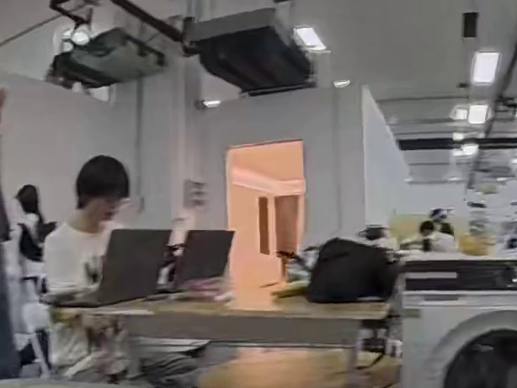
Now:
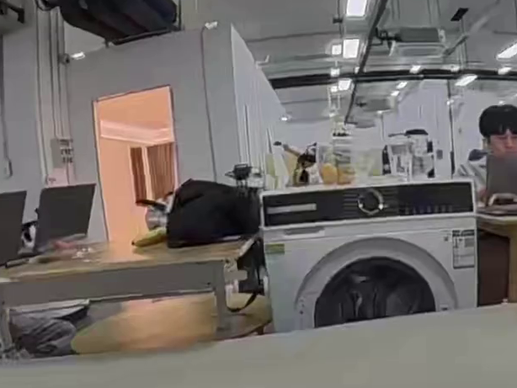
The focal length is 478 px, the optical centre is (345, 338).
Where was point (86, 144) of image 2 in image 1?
[217, 189]
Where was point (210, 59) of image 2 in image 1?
[342, 117]
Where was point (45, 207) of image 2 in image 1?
[187, 248]
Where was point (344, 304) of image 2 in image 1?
[468, 372]
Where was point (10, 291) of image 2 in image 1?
[142, 322]
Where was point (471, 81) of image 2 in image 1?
out of view
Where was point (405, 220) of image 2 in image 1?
out of view
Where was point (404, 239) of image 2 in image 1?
out of view
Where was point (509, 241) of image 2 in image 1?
out of view
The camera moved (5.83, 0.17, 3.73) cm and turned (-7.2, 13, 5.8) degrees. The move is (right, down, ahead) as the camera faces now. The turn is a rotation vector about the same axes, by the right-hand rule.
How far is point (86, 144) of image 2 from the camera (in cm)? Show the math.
Match in image 1: (217, 189)
Lens distortion: too large to triangulate
Depth by eye ≈ 534.5 cm
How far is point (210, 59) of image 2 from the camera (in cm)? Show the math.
Match in image 1: (342, 117)
Lens distortion: too large to triangulate
Depth by eye ≈ 528.9 cm
